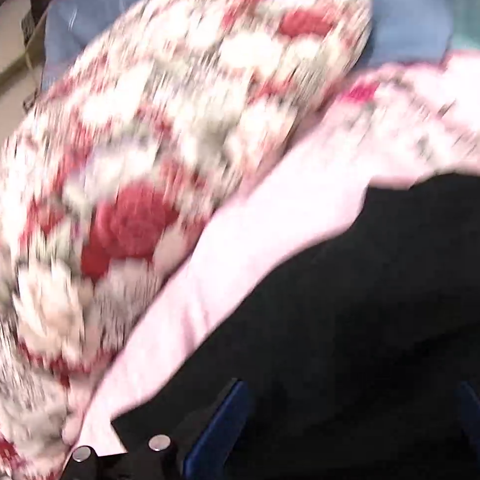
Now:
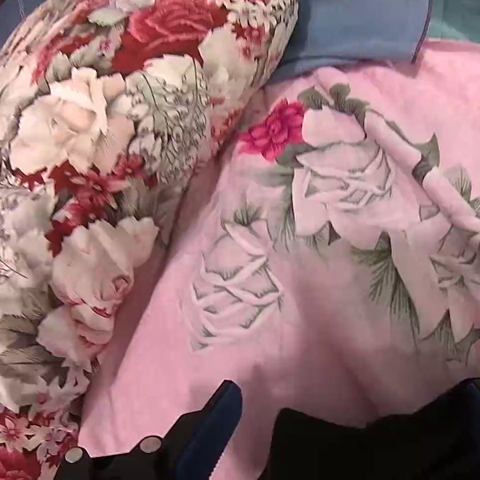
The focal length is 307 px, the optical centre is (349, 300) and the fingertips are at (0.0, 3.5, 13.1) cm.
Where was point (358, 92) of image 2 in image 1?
[409, 77]
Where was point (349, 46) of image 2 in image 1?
[401, 53]
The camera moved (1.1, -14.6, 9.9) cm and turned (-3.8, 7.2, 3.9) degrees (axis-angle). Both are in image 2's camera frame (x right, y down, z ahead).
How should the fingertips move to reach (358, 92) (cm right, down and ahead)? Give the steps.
In image 1: (409, 77)
Lens distortion: too large to triangulate
Depth by eye ≈ 20.1 cm
Right of the camera ≈ 0.7 cm
Down from the camera ≈ -16.4 cm
Offset = (right, down, depth) − fingertips = (0.7, -16.4, 20.1) − (0.0, 3.5, 13.1) = (0.7, -19.9, 7.0) cm
Is that point where the fingertips would close? no
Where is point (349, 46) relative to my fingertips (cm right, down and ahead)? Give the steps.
In image 1: (401, 53)
Lens distortion: too large to triangulate
Depth by eye ≈ 20.0 cm
Right of the camera ≈ 0.0 cm
Down from the camera ≈ -22.3 cm
Offset = (right, down, depth) − fingertips = (0.0, -22.3, 20.0) − (0.0, 3.5, 13.1) = (0.0, -25.8, 6.9) cm
Is that point where the fingertips would close? no
